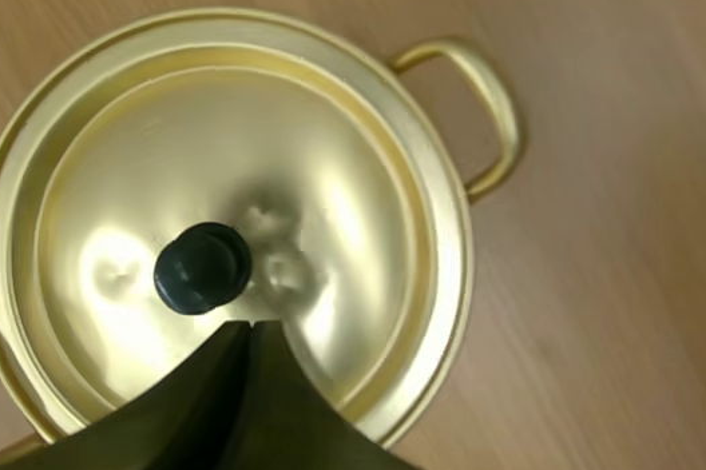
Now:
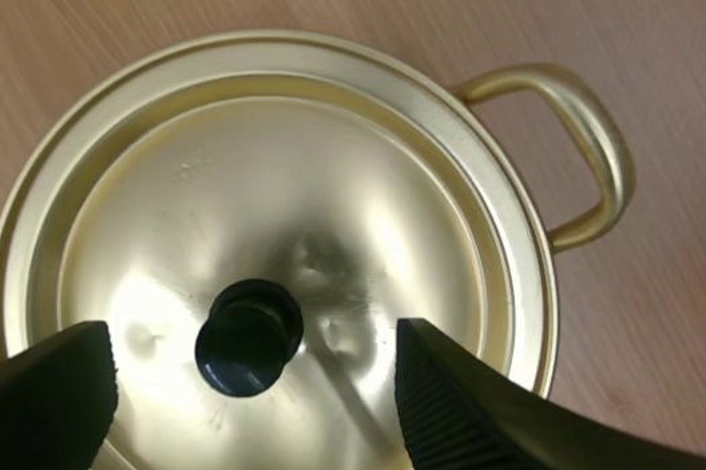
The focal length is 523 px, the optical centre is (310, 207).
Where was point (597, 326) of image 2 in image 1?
[528, 283]
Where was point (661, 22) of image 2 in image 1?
[580, 11]
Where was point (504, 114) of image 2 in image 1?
[443, 92]
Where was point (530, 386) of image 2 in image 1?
[449, 320]
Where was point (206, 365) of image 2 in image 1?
[160, 285]
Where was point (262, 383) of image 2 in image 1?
[208, 303]
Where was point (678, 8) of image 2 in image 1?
[594, 0]
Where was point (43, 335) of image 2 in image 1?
[23, 278]
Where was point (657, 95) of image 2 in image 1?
[577, 76]
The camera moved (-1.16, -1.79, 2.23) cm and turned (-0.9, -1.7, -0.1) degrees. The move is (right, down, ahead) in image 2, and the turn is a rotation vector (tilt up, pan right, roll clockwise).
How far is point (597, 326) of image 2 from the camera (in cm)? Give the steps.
In image 1: (528, 283)
Lens distortion: small
Without the rotation = (528, 283) rotated by (0.9, 1.7, 0.1) degrees = (546, 276)
Shift in x = 546 - 597 = -51 px
Pixels from centre = 546 - 310 = 236 px
Depth = (focal length × move right - pixels from centre × move ahead) / shift = (523 × (-1.16) - 236 × 2.23) / (-51) = (-606.68 - 526.28) / (-51) = -1132.96 / (-51) = 22.2 cm
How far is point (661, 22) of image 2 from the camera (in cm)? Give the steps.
In image 1: (580, 11)
Lens distortion: small
Without the rotation = (580, 11) rotated by (0.9, 1.7, 0.1) degrees = (602, -1)
Shift in x = 602 - 661 = -59 px
Pixels from centre = 602 - 310 = 292 px
Depth = (focal length × move right - pixels from centre × move ahead) / shift = (523 × (-1.16) - 292 × 2.23) / (-59) = (-606.68 - 651.16) / (-59) = -1257.84 / (-59) = 21.3 cm
